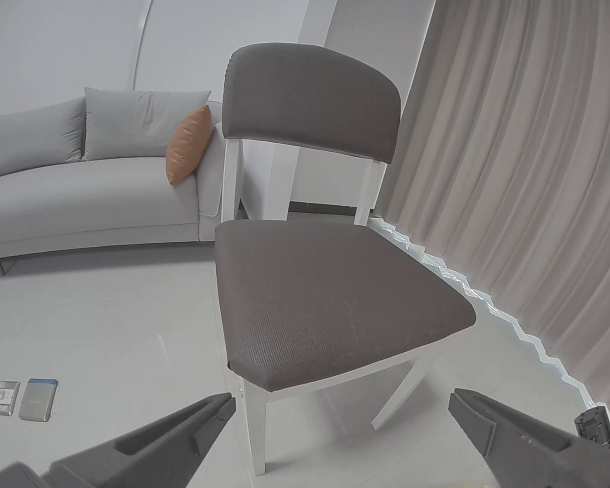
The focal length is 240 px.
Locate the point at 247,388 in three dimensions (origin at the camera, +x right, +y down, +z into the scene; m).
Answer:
(-0.064, 0.148, 0.217)

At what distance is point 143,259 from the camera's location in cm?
103.2

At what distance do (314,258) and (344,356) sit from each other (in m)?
0.186

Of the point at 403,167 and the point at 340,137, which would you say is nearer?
the point at 340,137

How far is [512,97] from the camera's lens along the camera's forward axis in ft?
3.363

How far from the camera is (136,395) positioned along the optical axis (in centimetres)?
48.2

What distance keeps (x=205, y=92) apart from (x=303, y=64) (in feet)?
3.675

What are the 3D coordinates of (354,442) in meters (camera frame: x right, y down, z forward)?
(0.115, 0.499, 0.458)

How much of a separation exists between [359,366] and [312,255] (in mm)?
201

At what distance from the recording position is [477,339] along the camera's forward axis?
875 mm

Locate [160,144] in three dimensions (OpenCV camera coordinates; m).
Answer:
(-0.786, -0.550, 1.157)

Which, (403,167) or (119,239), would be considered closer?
(119,239)

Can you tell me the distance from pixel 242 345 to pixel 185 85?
5.638ft

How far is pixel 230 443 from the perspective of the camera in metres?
0.427

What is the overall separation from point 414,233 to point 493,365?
121.1 cm

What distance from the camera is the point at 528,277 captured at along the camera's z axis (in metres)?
0.962

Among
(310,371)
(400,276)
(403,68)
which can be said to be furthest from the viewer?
(403,68)

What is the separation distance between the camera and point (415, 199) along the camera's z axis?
1776 mm

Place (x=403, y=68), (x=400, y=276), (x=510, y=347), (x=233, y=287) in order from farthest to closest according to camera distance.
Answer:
(x=403, y=68) → (x=510, y=347) → (x=400, y=276) → (x=233, y=287)

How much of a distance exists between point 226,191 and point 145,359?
55.3 centimetres

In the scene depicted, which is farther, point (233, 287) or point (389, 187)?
point (389, 187)

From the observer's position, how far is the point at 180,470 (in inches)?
1.91

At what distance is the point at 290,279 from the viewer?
0.309m
